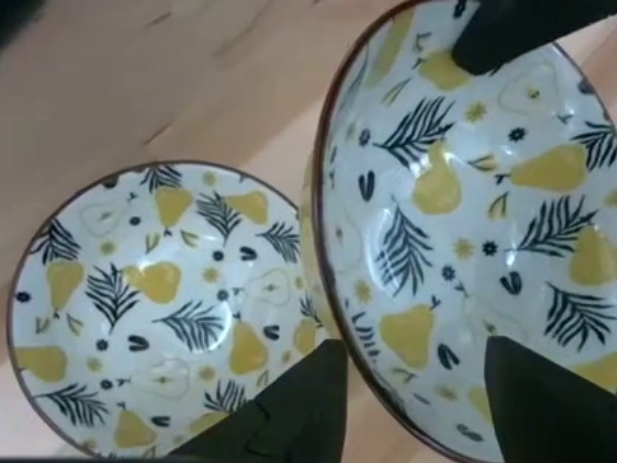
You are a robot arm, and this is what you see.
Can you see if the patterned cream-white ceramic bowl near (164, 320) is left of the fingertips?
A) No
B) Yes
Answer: B
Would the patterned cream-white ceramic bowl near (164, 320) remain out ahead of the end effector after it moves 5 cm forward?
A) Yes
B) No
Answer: A
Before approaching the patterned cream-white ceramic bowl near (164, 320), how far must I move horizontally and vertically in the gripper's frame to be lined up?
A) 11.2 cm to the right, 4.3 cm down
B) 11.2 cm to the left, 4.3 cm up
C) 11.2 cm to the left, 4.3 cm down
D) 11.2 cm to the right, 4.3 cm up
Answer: C
